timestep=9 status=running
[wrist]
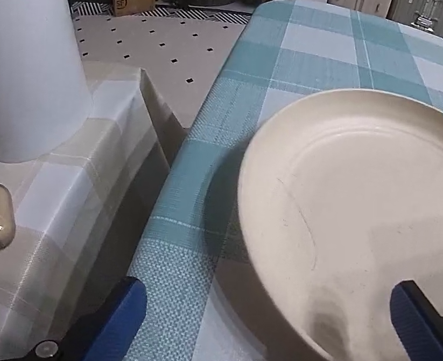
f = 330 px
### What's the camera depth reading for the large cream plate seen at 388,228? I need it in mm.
~190 millimeters

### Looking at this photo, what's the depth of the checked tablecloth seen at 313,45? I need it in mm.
~369 millimeters

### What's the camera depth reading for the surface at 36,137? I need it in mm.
~360 millimeters

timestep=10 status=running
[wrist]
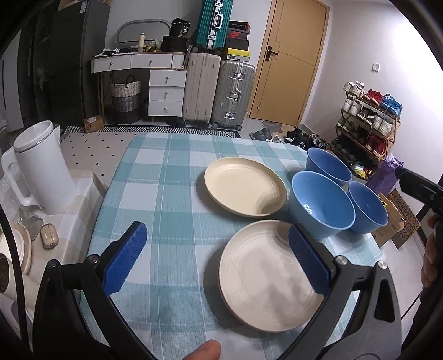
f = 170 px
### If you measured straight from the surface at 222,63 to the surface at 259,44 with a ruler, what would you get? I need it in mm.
~904 millimeters

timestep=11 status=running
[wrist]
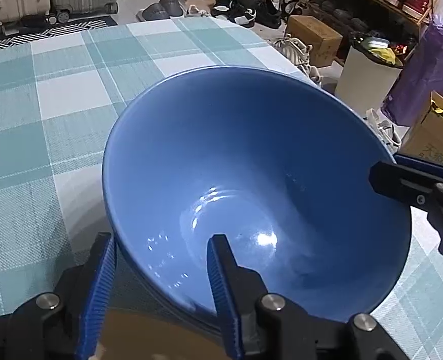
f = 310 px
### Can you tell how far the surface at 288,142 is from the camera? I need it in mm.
~248 millimeters

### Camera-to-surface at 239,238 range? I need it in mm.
~234 millimeters

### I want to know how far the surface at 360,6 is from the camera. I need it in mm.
~1642 millimeters

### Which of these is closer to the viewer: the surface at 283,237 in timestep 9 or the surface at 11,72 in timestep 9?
the surface at 283,237 in timestep 9

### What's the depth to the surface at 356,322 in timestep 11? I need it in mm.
~81 millimeters

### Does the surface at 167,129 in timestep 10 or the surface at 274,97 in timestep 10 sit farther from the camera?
the surface at 274,97 in timestep 10

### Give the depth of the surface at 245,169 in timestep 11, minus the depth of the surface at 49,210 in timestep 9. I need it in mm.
-76 millimeters

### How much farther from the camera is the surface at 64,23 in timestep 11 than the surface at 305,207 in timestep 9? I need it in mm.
1331 millimeters

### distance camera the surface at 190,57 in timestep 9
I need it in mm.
~1402 millimeters

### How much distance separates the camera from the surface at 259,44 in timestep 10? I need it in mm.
~1860 millimeters

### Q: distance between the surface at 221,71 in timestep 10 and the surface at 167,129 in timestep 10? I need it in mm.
~910 millimeters

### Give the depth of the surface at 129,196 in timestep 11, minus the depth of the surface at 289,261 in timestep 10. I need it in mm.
-140 millimeters

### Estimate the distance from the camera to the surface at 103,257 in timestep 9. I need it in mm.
~433 millimeters

